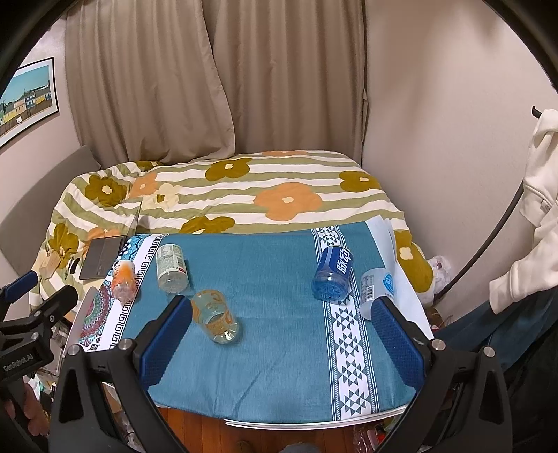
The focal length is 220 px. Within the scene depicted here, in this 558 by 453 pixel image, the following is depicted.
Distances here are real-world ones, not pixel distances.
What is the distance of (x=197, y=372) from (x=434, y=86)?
120.7 cm

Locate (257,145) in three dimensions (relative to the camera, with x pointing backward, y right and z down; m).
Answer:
(-1.448, -0.159, -0.667)

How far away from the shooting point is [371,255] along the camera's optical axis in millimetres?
445

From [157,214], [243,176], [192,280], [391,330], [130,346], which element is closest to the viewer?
[130,346]

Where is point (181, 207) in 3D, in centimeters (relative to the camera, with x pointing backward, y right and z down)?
(-96.8, -48.2, -14.8)

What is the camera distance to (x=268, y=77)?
1.14 m

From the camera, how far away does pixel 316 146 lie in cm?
148.2

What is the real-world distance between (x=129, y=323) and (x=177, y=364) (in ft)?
0.49

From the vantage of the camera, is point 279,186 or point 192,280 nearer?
point 192,280

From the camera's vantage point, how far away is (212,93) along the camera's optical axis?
3.388 feet

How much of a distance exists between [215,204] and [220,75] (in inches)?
34.08

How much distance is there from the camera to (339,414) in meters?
0.22

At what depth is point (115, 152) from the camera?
123.2 centimetres

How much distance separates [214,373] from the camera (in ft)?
0.92

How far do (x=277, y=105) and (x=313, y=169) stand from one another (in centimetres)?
57.5

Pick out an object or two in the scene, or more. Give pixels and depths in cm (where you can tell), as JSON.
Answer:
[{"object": "blue cup", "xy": [332, 274], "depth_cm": 34.3}, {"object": "pale clear cup", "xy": [375, 288]}]

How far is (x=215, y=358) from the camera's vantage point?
0.30 m

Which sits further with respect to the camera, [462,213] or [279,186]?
[279,186]
